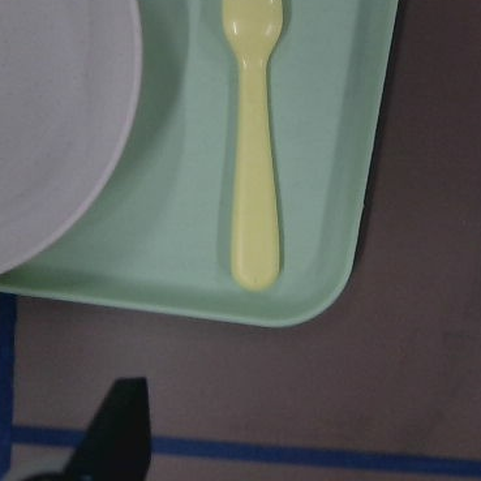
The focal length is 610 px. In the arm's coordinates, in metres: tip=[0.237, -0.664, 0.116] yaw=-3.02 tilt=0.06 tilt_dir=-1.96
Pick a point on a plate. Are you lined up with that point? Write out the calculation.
Plate: pixel (16, 67)
Where the gripper would land: (304, 282)
Offset right in the image ≈ -0.126 m
Offset up in the image ≈ 0.100 m
Image right, in the arm's axes = (cos(yaw), sin(yaw)) = (cos(-3.02), sin(-3.02)) = (-0.993, -0.121)
Image up, in the arm's axes = (-sin(yaw), cos(yaw)) = (0.121, -0.993)
Move = offset right × image right + offset up × image up = -0.126 × (-0.993, -0.121) + 0.100 × (0.121, -0.993) = (0.137, -0.084) m
Target = tip + move = (0.237, -0.664) + (0.137, -0.084) = (0.374, -0.748) m
Length of the move = √(0.137² + (-0.084)²) = 0.161 m
Lined up (within 0.02 m)? 0.161 ≥ 0.02, so no
